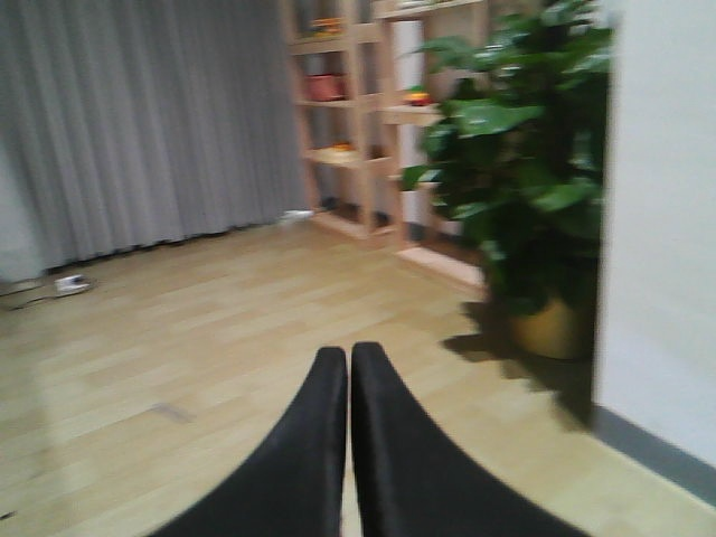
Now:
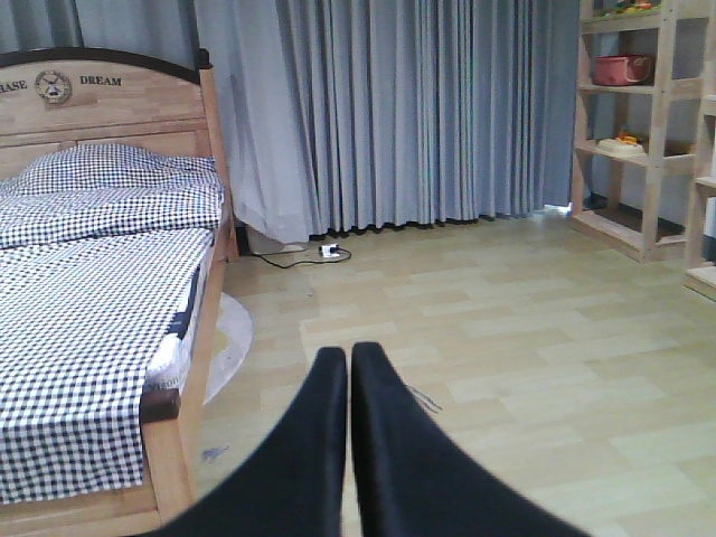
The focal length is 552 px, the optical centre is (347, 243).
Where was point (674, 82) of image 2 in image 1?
[363, 97]
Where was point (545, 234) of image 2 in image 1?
[290, 237]
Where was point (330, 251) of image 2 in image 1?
[70, 283]
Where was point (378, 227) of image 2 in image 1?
[125, 251]
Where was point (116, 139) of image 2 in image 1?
out of view
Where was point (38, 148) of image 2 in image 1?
out of view
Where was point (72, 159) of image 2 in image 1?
out of view
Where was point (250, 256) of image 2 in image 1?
out of view
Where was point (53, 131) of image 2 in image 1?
out of view
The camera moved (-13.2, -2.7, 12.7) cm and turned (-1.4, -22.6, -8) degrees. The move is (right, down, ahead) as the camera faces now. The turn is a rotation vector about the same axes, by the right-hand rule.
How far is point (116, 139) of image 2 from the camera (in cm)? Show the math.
Same point in image 1: out of view, so can't triangulate
Estimated depth ≈ 279.9 cm
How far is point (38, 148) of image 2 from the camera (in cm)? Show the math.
Same point in image 1: out of view, so can't triangulate
Estimated depth ≈ 275.2 cm
